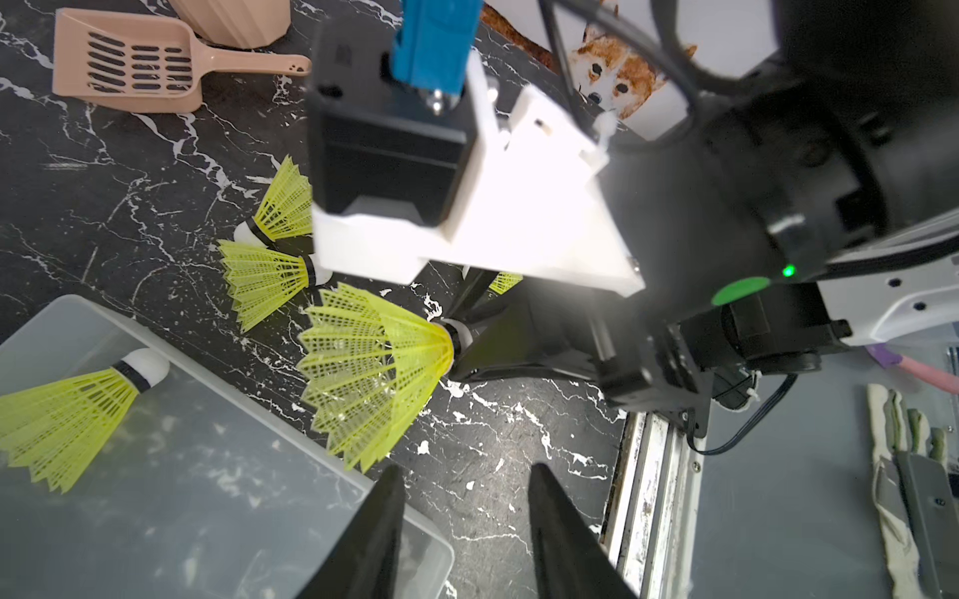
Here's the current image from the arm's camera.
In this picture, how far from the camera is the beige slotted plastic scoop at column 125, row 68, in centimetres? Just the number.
30.3

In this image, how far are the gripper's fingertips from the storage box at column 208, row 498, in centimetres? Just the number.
24.4

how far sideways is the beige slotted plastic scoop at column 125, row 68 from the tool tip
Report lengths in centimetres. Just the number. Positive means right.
-31.2

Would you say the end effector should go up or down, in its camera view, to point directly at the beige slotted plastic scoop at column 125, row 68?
up

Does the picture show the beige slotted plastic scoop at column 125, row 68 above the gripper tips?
yes

